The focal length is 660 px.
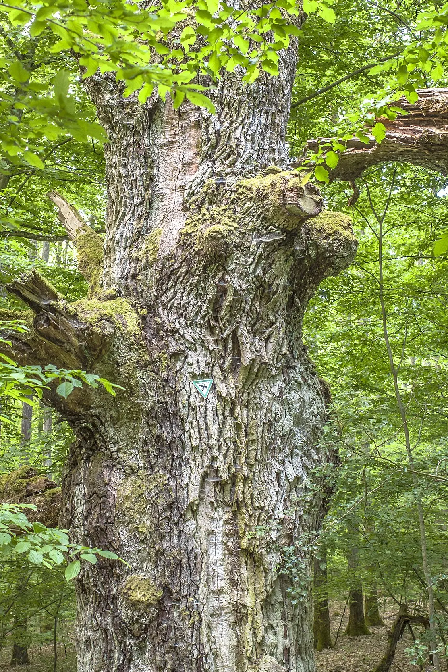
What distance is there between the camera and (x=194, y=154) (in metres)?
4.37

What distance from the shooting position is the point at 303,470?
4.22m

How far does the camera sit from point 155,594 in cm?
375

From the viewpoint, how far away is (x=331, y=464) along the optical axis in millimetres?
4380

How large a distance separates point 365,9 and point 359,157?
9.99 feet

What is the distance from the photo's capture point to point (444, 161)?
4.64 m

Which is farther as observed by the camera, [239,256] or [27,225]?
[27,225]

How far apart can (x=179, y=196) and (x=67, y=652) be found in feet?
25.0

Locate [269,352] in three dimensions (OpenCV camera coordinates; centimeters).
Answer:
(28, 9, 417)

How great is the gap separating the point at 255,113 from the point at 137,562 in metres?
2.94

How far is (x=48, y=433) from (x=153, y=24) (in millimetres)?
6222

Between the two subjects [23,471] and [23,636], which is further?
[23,636]

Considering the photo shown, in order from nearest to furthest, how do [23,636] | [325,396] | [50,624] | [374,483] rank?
[325,396] → [374,483] → [23,636] → [50,624]

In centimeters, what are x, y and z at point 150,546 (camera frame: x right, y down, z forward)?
(-42, 119, 384)

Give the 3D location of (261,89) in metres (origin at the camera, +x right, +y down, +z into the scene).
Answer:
(0.26, -1.70, 4.48)

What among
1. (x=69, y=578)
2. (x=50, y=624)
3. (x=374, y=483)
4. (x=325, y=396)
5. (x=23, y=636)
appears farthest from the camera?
(x=50, y=624)

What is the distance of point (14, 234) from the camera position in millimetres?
7519

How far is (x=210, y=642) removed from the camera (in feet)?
12.1

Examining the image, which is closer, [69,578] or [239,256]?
[69,578]

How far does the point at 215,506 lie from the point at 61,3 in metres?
2.87

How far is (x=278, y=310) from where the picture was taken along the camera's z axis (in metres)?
4.26

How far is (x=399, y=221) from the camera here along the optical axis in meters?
8.46

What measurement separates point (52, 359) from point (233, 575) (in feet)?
5.20
